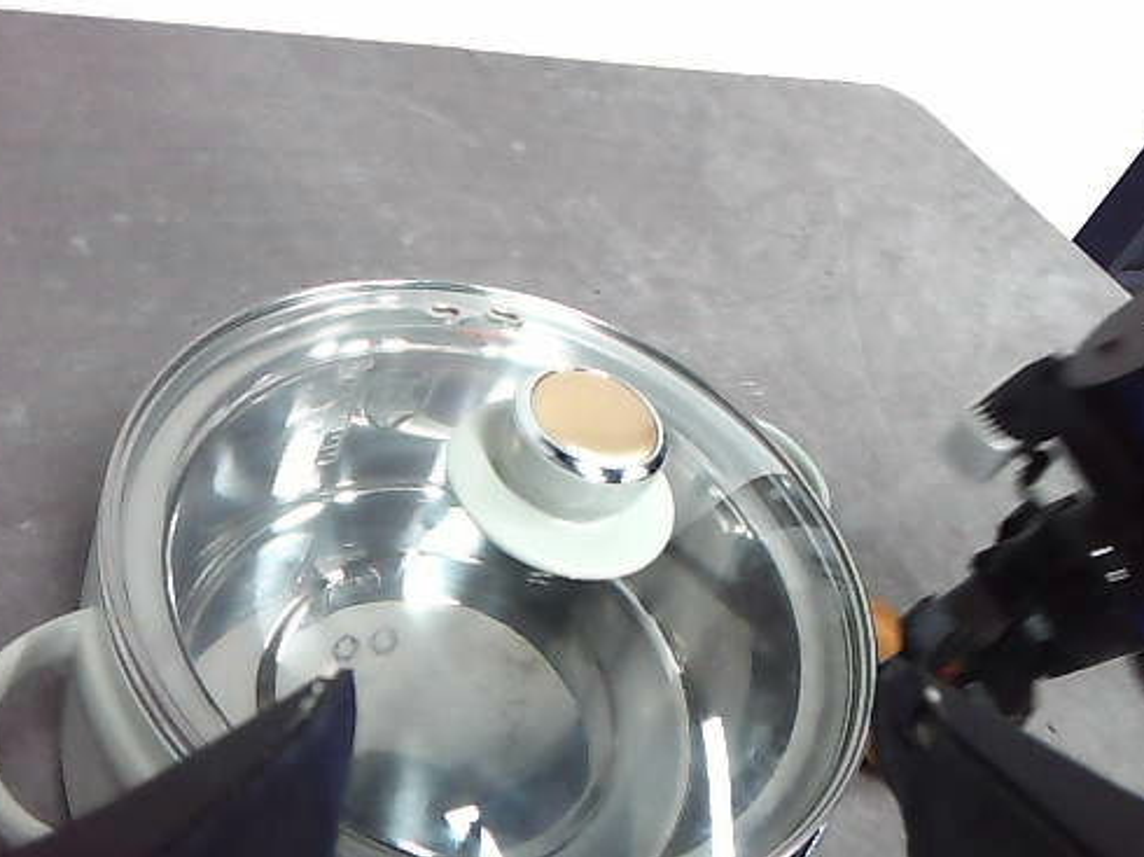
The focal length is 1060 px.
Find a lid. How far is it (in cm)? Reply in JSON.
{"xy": [603, 741], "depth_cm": 41.8}
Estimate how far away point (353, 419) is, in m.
0.379
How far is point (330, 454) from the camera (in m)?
0.379
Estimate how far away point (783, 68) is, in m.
1.049
